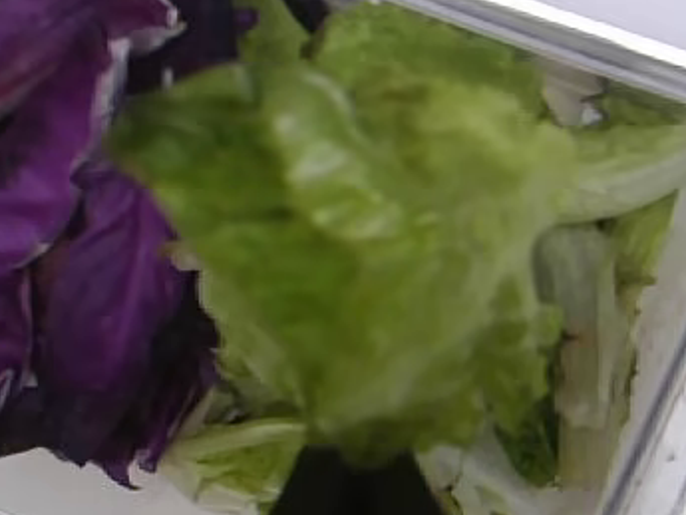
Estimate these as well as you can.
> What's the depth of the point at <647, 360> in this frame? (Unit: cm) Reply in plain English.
The camera is separated from the point at <647, 360> by 19.4 centimetres.
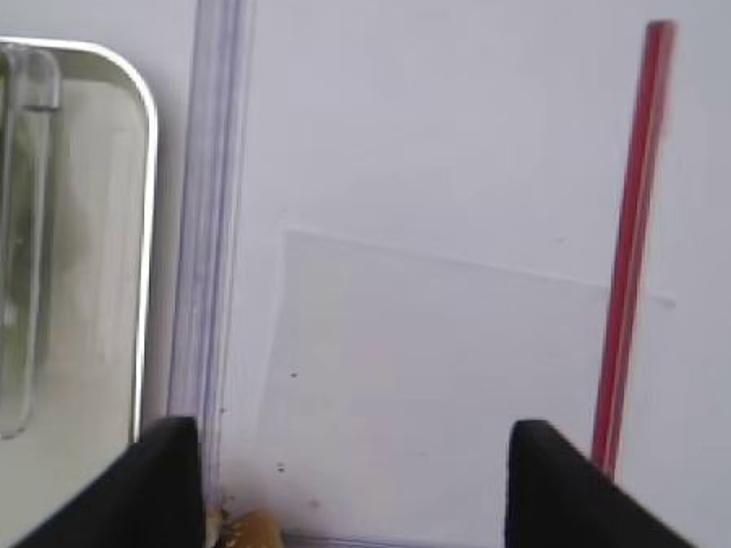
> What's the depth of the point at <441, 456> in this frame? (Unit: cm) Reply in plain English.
The camera is separated from the point at <441, 456> by 32.6 centimetres.
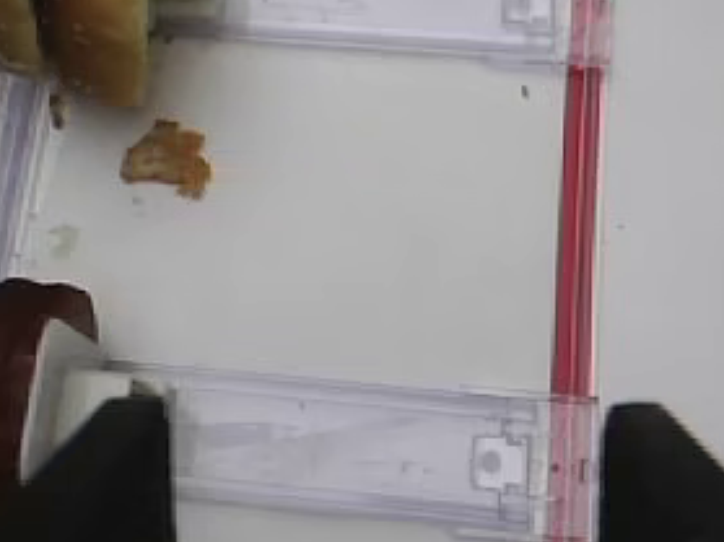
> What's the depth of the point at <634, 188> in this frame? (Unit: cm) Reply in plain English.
The camera is separated from the point at <634, 188> by 35.6 centimetres.
